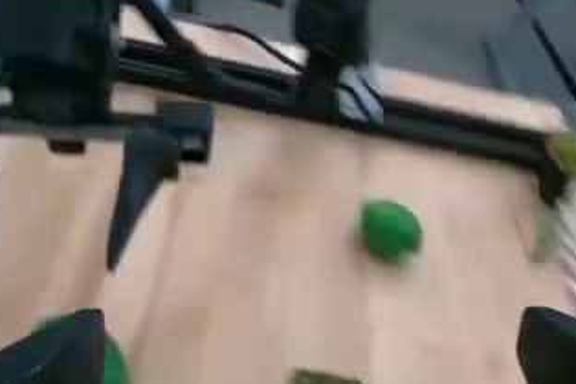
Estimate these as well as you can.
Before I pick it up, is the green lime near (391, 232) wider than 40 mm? yes
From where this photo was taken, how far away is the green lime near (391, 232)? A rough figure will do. 557 mm
